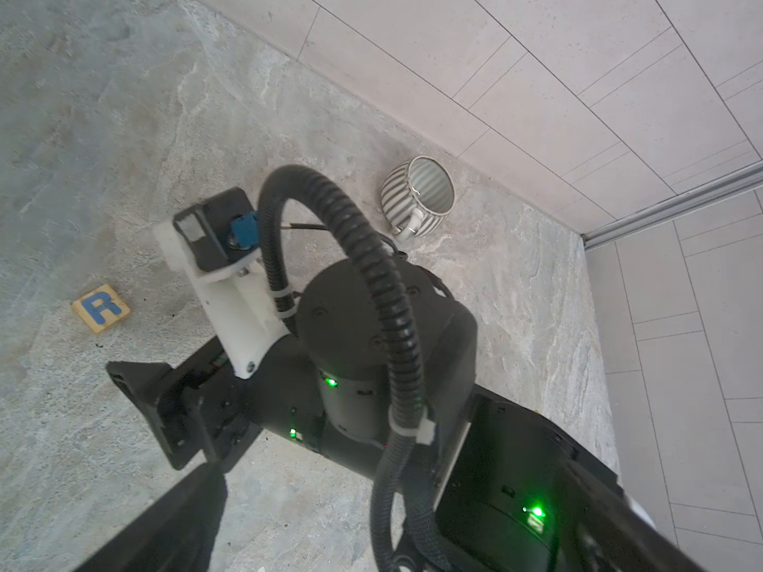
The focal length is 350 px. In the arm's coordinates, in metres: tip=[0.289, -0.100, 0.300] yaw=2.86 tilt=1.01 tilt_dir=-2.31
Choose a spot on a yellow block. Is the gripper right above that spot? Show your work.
Yellow block: at (101, 308)
Where the gripper would land: (198, 454)
Gap right in the picture ~ -0.097 m
Gap up in the picture ~ 0.107 m
Picture right, in the arm's axes = (cos(yaw), sin(yaw)) = (cos(2.86), sin(2.86)) = (-0.961, 0.278)
Picture up, in the arm's axes = (-sin(yaw), cos(yaw)) = (-0.278, -0.961)
Move = gap right * picture right + gap up * picture up = -0.097 * (-0.961, 0.278) + 0.107 * (-0.278, -0.961) = (0.063, -0.130) m
New position = tip + move = (0.289, -0.100) + (0.063, -0.130) = (0.352, -0.230) m
Distance to move = sqrt(0.063**2 + (-0.130)**2) = 0.144 m
Lined up (within 0.02 m)? 0.144 >= 0.02, so no
